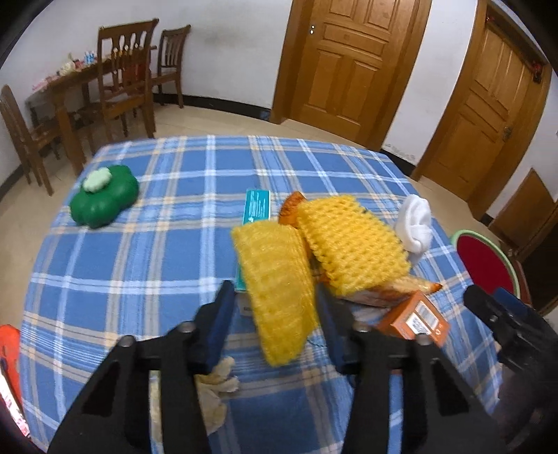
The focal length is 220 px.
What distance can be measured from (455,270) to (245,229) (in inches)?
11.24

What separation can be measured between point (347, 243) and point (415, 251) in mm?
76

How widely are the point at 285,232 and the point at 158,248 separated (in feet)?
0.41

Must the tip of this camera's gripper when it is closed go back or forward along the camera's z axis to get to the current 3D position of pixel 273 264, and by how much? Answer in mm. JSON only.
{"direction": "back", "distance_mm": 27}

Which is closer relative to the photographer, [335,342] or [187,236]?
[335,342]

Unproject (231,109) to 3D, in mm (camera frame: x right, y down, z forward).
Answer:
(-425, -1140, 1754)

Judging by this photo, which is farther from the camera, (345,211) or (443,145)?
(443,145)

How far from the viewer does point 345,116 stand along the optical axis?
1636mm

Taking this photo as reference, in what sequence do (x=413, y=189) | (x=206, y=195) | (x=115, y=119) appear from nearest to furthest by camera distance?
(x=206, y=195) → (x=413, y=189) → (x=115, y=119)

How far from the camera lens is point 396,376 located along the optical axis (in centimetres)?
12.8

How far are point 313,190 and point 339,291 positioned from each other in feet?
0.55

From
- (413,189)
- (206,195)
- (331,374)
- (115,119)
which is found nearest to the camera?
(331,374)

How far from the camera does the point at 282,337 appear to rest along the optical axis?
97mm

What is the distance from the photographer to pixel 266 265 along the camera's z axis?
10.1 centimetres

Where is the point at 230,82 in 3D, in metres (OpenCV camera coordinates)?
(-0.409, -1.335, 1.555)

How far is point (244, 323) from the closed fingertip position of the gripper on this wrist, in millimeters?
45

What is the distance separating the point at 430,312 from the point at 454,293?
12.9cm

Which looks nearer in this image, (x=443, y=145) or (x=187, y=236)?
(x=187, y=236)

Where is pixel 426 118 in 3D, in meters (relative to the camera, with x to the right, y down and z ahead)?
(1.145, -0.861, 1.164)

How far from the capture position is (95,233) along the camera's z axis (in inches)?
6.63

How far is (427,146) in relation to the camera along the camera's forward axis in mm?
1319

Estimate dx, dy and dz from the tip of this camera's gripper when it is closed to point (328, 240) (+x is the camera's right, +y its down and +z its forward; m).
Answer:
(0.033, -0.029, 0.004)

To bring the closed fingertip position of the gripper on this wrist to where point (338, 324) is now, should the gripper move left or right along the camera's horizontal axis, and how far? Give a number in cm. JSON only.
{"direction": "right", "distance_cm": 2.6}

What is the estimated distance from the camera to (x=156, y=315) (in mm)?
137

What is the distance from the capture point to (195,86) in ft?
5.42

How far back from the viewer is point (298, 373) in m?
0.13

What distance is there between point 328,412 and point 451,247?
0.28 metres
